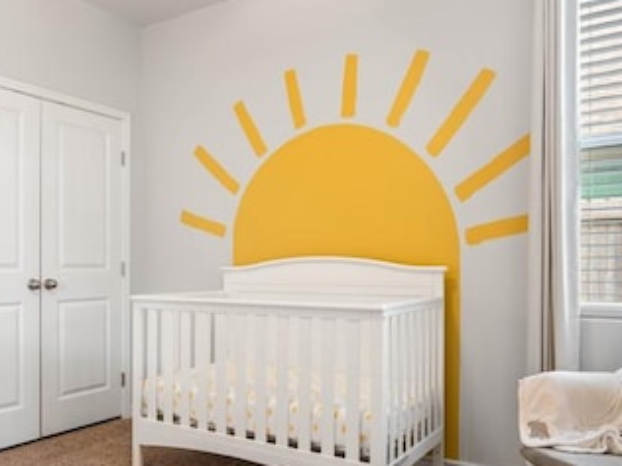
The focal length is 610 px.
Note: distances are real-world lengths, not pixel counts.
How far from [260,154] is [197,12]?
3.37 feet

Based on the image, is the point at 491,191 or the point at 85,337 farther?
the point at 85,337

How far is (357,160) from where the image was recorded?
10.2 ft

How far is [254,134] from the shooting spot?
344cm

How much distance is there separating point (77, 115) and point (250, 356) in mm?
1955

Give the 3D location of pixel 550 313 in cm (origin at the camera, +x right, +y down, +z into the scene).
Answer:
(96, 33, 246)

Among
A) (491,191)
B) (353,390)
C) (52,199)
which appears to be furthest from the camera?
(52,199)

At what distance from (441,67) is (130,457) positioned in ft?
7.96

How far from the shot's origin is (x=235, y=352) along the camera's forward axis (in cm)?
250

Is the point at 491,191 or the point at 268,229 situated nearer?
the point at 491,191

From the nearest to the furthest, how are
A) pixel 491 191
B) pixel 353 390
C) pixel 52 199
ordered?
pixel 353 390
pixel 491 191
pixel 52 199

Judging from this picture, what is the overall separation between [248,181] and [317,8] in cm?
99

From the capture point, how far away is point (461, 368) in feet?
9.09

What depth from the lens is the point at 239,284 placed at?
3.37m

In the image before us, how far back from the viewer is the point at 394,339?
2238 millimetres

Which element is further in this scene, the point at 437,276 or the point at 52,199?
the point at 52,199

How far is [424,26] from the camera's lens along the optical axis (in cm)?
295

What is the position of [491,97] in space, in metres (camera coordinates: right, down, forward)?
(0.80, -0.60, 2.76)

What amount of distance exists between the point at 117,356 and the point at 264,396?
1.66 meters

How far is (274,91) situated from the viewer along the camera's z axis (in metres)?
3.38

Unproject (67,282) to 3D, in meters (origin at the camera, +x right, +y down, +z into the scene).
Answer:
(-1.40, 0.29, 3.41)

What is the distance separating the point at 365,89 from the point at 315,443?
174cm

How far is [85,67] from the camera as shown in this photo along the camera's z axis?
3.58 meters
